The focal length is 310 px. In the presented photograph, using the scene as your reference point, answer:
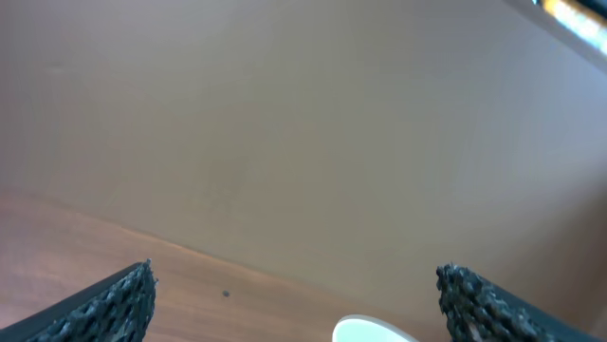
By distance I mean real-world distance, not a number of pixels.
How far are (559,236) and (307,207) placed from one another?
653 millimetres

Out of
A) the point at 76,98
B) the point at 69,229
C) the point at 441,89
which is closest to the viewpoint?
the point at 69,229

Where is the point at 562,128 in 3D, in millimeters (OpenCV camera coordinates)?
(605, -101, 712)

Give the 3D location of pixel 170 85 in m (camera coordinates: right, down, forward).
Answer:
(-0.246, -0.158, 0.563)

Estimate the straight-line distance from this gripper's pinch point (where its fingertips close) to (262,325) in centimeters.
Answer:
45.9

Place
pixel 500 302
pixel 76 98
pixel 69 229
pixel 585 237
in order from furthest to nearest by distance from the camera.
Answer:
pixel 585 237 → pixel 76 98 → pixel 69 229 → pixel 500 302

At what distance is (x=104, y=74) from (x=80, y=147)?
14.0 cm

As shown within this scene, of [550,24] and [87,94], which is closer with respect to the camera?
[87,94]

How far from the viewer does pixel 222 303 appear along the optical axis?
50.3 centimetres

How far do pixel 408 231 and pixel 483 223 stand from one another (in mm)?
191

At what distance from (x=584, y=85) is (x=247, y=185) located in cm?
79.7

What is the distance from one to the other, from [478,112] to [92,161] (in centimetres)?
78.9

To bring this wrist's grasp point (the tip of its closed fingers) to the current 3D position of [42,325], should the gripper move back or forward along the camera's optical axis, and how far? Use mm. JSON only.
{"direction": "back", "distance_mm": 37}

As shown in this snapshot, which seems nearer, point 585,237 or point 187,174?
point 187,174

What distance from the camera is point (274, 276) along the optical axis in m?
0.666

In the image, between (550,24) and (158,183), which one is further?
(550,24)

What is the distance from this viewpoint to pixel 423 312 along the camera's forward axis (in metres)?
0.748

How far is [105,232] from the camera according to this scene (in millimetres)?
545

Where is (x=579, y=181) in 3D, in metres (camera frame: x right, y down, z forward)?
(0.674, 0.024, 0.747)

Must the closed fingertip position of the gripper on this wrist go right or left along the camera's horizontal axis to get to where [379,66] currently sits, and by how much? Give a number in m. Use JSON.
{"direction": "right", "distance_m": 0.153}

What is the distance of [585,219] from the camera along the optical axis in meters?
0.772

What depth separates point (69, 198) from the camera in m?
0.568

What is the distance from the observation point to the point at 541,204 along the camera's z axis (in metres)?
0.742

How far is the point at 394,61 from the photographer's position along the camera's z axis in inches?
24.45

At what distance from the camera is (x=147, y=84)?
555 millimetres

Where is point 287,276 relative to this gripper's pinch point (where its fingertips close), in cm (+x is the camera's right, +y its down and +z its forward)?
(-3.5, 19.5, 57.6)

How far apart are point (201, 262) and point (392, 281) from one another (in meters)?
0.430
